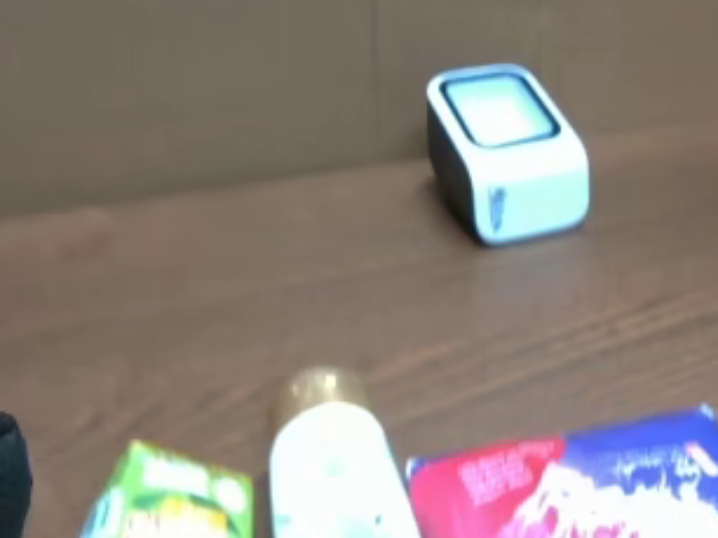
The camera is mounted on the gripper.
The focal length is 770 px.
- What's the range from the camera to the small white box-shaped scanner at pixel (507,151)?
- The camera is 52.5cm from the small white box-shaped scanner at pixel (507,151).
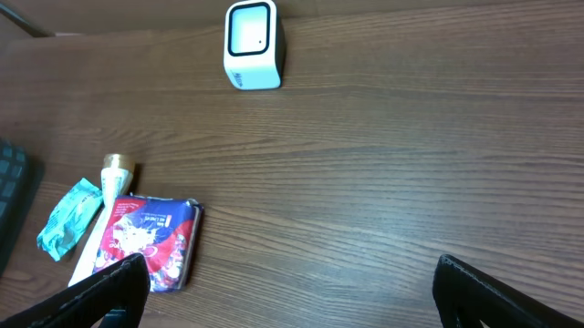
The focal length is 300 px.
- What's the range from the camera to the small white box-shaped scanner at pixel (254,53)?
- The camera is 46.5cm from the small white box-shaped scanner at pixel (254,53).
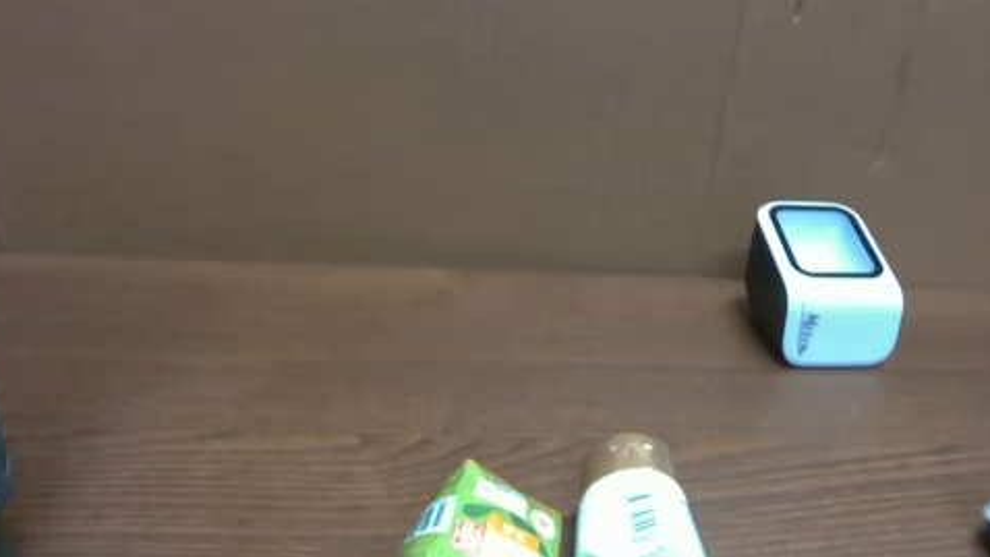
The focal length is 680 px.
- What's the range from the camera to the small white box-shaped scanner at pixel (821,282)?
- The camera is 47.9cm from the small white box-shaped scanner at pixel (821,282).
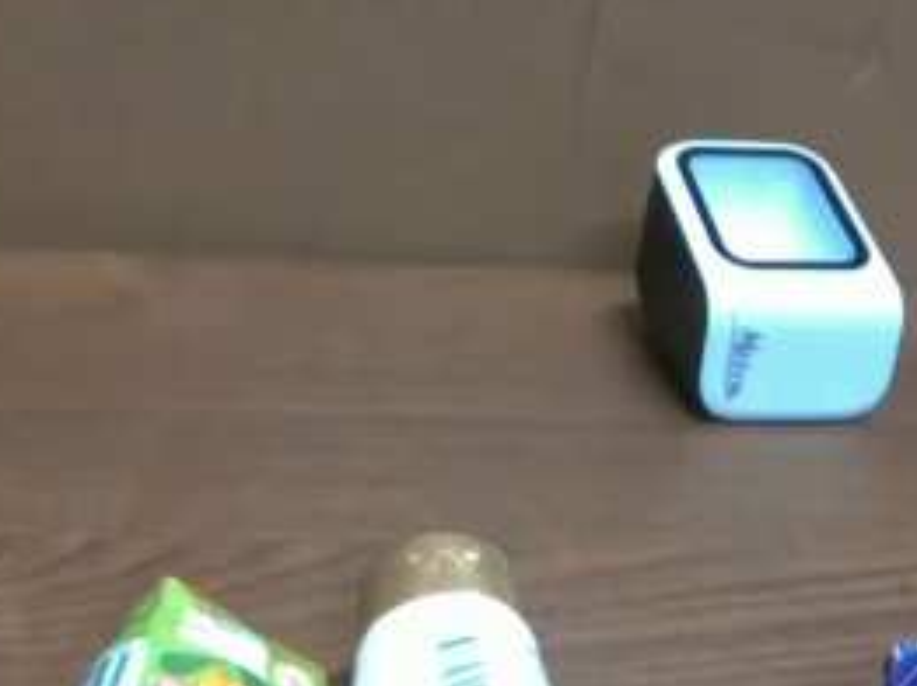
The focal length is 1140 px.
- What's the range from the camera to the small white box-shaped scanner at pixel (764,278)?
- The camera is 47.9cm from the small white box-shaped scanner at pixel (764,278).
